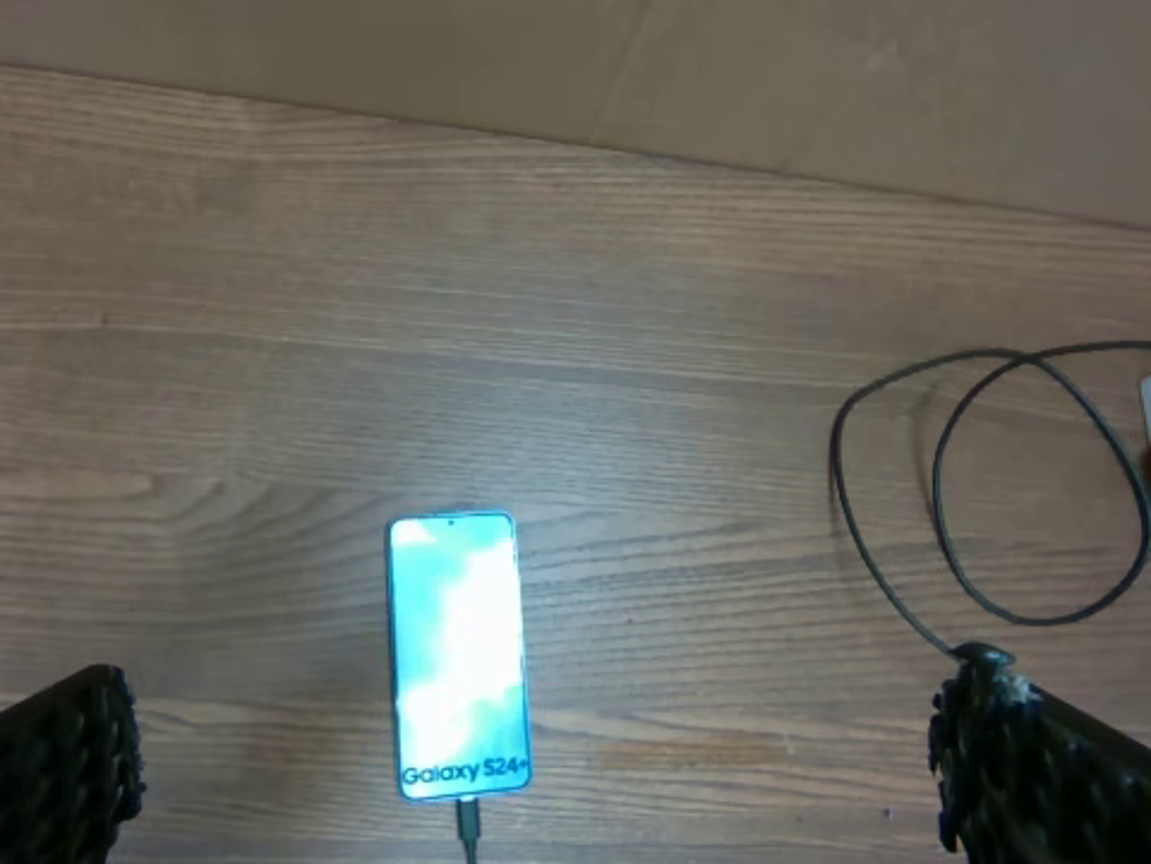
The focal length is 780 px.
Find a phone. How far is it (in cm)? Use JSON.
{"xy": [452, 550], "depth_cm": 46.4}
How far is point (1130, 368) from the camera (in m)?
0.588
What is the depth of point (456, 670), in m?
0.451
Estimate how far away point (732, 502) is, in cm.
51.0
